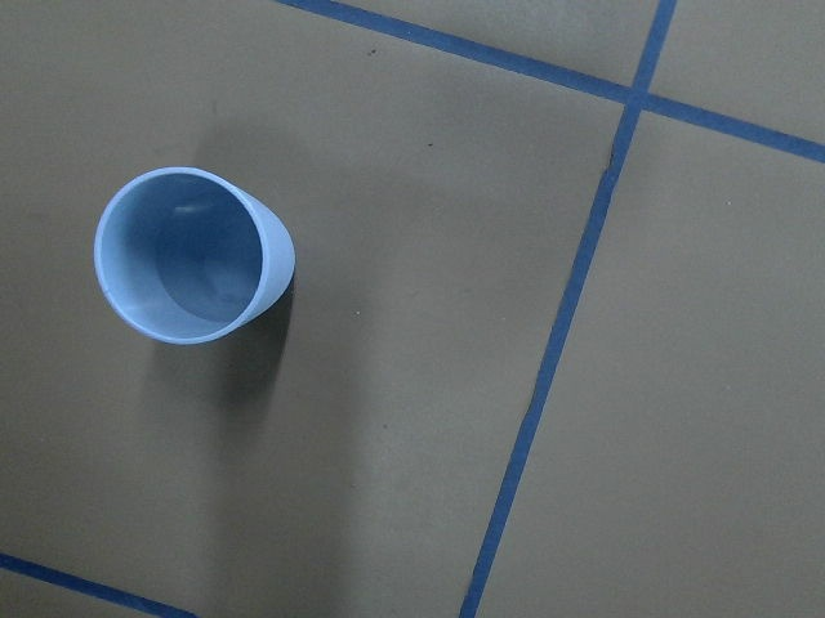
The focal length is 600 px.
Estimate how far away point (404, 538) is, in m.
0.379
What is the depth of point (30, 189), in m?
0.368
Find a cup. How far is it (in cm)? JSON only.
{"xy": [194, 256], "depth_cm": 34.9}
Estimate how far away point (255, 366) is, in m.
0.373
